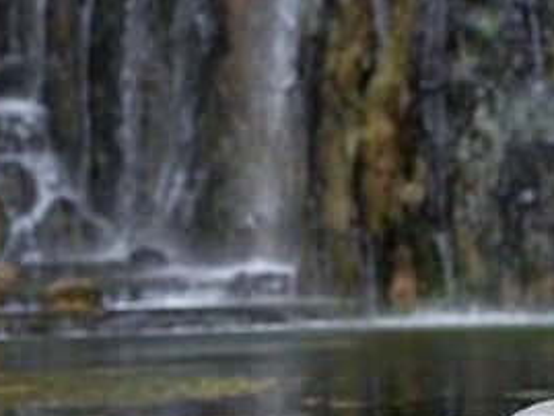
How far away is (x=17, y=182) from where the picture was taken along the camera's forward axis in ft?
147

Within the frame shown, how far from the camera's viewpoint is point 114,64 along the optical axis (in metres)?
45.2

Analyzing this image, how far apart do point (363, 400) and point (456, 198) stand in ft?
55.3

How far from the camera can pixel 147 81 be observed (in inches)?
1753

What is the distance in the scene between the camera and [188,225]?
42.8 meters

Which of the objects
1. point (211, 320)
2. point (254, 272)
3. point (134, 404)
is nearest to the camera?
point (134, 404)

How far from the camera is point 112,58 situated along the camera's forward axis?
1783 inches

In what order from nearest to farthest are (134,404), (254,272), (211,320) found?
(134,404)
(211,320)
(254,272)

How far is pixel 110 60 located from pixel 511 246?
13.2 meters

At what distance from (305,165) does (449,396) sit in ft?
68.8

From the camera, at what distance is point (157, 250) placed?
41.9 metres

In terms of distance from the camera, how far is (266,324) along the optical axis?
31.9 metres

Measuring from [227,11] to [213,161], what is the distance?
2.77 m

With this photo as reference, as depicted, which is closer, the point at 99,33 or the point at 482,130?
the point at 482,130

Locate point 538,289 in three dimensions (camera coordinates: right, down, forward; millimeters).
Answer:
(3760, 1169, 34063)

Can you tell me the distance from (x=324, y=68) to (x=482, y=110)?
420 cm

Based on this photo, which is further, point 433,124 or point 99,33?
point 99,33

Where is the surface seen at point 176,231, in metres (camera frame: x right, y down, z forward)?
(-1.83, 0.43, 42.91)

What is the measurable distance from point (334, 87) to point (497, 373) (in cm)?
1796

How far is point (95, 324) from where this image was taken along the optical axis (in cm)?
3248

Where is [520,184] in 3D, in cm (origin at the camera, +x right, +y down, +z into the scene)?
(355, -35, 3464)

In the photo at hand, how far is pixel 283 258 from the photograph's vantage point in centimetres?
4126
